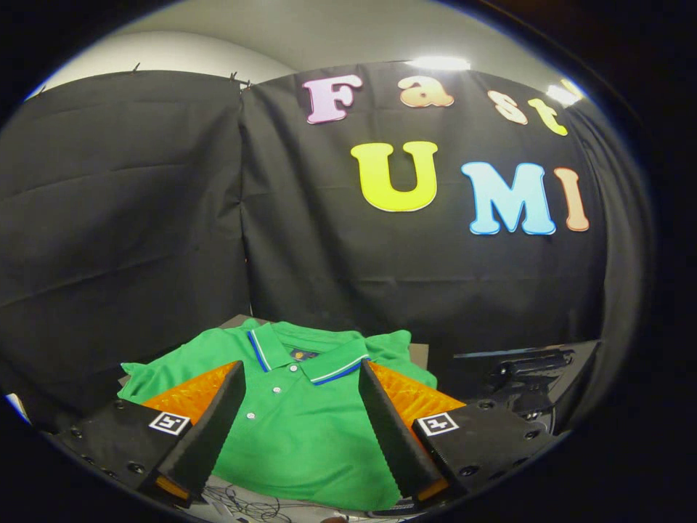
From the viewpoint of this shot, is the surface at (x=478, y=185) under 10 inches away? Reply YES or NO.
NO

what's the real distance the surface at (x=205, y=109) to the black cloth wall @ (x=128, y=218)
The distance separating the surface at (x=205, y=109) and the black cloth wall @ (x=128, y=218) is roughly 24.9 inches.

Between the surface at (x=409, y=256) and the green polo shirt @ (x=295, y=421), what's the distance?
As the crow flies, the surface at (x=409, y=256) to the green polo shirt @ (x=295, y=421) is 29.9 inches.

